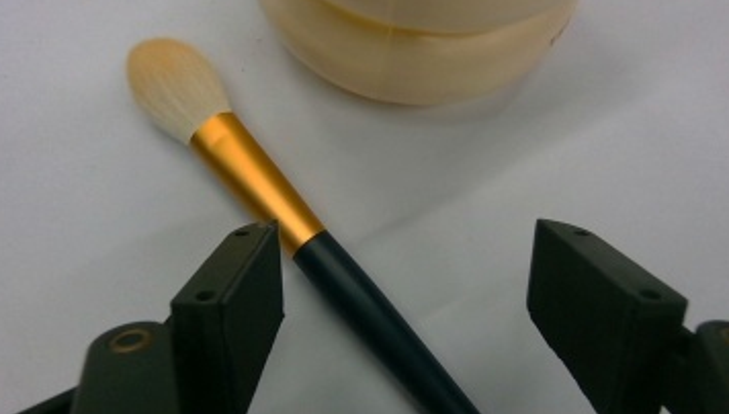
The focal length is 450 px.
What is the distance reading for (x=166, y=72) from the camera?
0.134 metres

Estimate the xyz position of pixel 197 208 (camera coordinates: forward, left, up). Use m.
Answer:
(0.133, 0.050, 0.000)

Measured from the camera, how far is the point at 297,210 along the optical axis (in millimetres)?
127

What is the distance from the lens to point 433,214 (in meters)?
0.136

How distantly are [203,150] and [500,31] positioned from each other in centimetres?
8.8

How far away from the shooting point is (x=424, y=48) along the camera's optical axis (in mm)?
117

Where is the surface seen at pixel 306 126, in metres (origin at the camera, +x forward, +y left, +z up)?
(0.143, 0.019, 0.026)

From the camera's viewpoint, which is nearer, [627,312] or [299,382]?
[627,312]

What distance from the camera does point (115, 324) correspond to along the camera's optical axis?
0.122 meters

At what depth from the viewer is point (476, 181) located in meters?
0.140

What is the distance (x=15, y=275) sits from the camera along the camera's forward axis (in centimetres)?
12.5

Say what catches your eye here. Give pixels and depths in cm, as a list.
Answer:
- large brush (349, 271): 12.2 cm
- cream duck-faced cup (420, 44): 11.7 cm

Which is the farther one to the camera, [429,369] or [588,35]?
[588,35]

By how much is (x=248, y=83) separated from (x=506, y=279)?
103mm

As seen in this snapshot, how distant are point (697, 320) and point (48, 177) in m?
0.199

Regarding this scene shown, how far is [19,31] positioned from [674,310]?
0.197 metres

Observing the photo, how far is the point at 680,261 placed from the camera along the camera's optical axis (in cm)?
13.4

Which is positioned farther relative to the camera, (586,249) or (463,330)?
(463,330)
